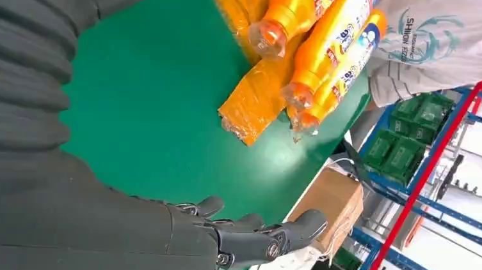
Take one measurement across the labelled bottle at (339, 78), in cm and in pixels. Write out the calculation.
Physical size ≈ 28.7 cm
Edges: (296, 131), (385, 23)
Apparent size = sqrt((385 - 296)^2 + (131 - 23)^2) = 140 px
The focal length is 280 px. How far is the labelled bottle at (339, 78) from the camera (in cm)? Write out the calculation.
Distance = focal length * physical size / apparent size = 280 * 28.7 / 140 = 57.4 cm
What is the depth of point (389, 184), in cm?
235.2
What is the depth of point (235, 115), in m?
0.46
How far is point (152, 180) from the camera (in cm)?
40.2
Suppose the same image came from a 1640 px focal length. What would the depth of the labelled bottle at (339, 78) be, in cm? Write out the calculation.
Distance = focal length * physical size / apparent size = 1640 * 28.7 / 140 = 336.2 cm
